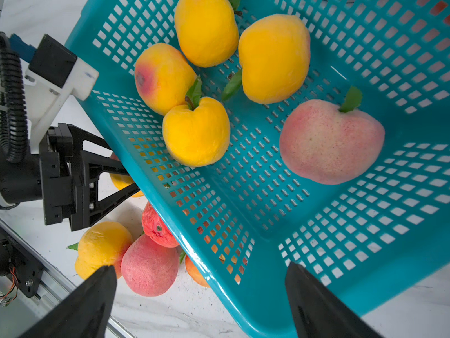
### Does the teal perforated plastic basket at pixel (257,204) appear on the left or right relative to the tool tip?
right

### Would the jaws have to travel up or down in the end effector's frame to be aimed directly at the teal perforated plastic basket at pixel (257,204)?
down

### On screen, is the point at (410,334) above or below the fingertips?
below

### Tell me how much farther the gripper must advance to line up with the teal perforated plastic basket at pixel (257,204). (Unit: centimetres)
13.9 centimetres

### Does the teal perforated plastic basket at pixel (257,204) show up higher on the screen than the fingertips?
yes

